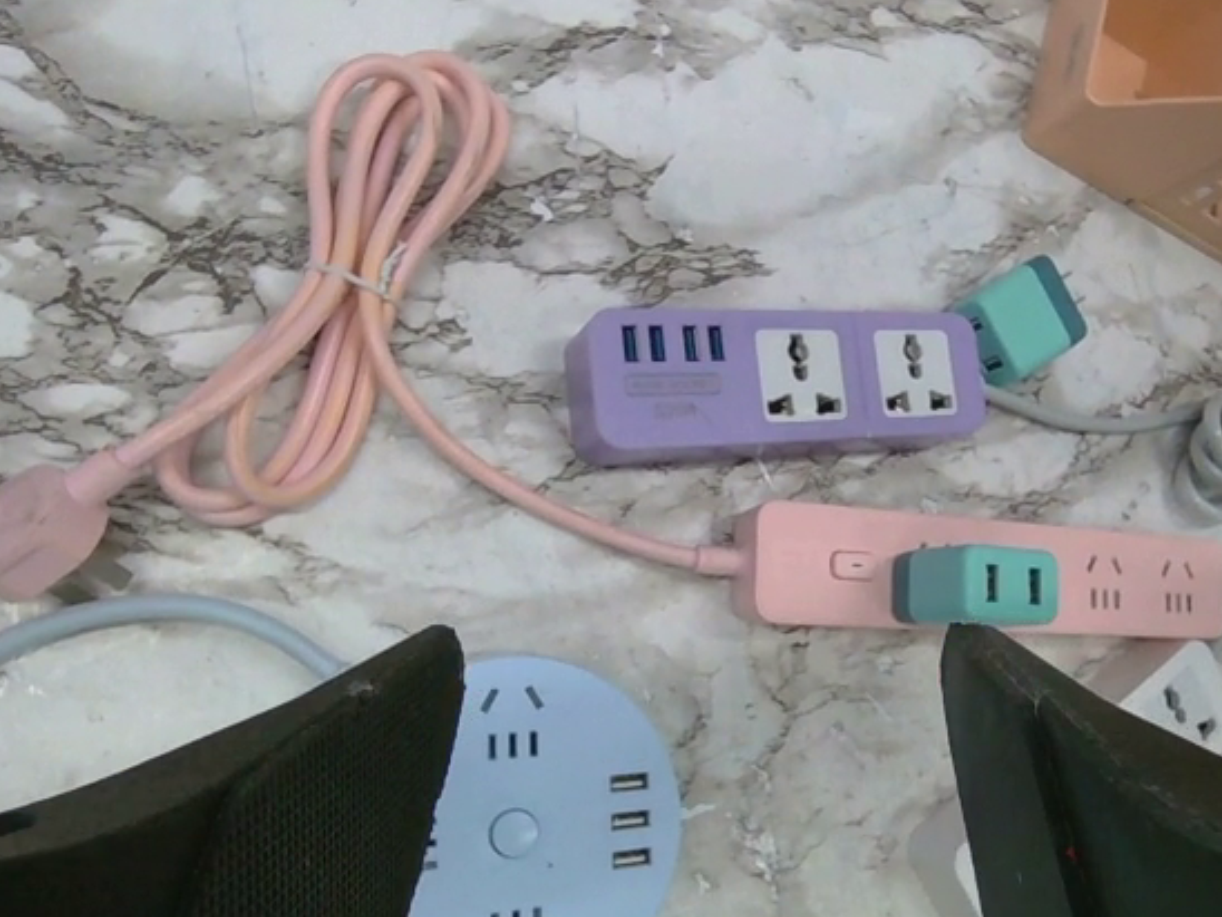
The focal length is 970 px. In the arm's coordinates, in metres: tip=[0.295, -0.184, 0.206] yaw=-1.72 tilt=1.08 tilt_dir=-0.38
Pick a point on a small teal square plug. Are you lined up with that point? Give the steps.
Small teal square plug: at (986, 585)
Going straight down, the gripper lands at: (508, 661)
Offset right in the picture ≈ 0.147 m
Offset up in the picture ≈ 0.024 m
Picture right, in the arm's axes = (cos(yaw), sin(yaw)) = (cos(-1.72), sin(-1.72)) = (-0.149, -0.989)
Picture up, in the arm's axes = (-sin(yaw), cos(yaw)) = (0.989, -0.149)
Move = offset right × picture right + offset up × picture up = 0.147 × (-0.149, -0.989) + 0.024 × (0.989, -0.149) = (0.002, -0.149) m
Goal = tip + move = (0.295, -0.184) + (0.002, -0.149) = (0.297, -0.333) m
Length of the move = √(0.002² + (-0.149)²) = 0.149 m
Lined up (within 0.02 m)? 0.149 ≥ 0.02, so no
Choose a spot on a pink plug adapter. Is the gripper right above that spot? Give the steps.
Pink plug adapter: at (1138, 581)
Going straight down, the gripper lands at: (508, 661)
Offset right in the picture ≈ 0.261 m
Offset up in the picture ≈ 0.034 m
Picture right, in the arm's axes = (cos(yaw), sin(yaw)) = (cos(-1.72), sin(-1.72)) = (-0.149, -0.989)
Picture up, in the arm's axes = (-sin(yaw), cos(yaw)) = (0.989, -0.149)
Move = offset right × picture right + offset up × picture up = 0.261 × (-0.149, -0.989) + 0.034 × (0.989, -0.149) = (-0.005, -0.263) m
Goal = tip + move = (0.295, -0.184) + (-0.005, -0.263) = (0.290, -0.447) m
Length of the move = √((-0.005)² + (-0.263)²) = 0.263 m
Lined up (within 0.02 m)? 0.263 ≥ 0.02, so no
